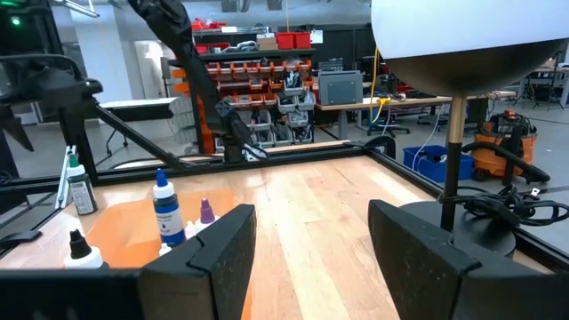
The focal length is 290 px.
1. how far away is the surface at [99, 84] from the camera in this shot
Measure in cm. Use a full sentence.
The surface at [99, 84] sits 51.4cm from the camera.
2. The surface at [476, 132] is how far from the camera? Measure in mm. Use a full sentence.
The depth of the surface at [476, 132] is 2628mm.
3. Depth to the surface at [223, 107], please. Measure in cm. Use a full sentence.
Measured from the camera, the surface at [223, 107] is 70.4cm away.
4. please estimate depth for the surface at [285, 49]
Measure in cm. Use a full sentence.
The surface at [285, 49] sits 223.1cm from the camera.
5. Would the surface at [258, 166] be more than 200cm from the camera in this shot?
no
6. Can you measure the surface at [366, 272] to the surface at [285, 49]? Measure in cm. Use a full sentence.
The estimated distance from the surface at [285, 49] to the surface at [366, 272] is 213.3cm.
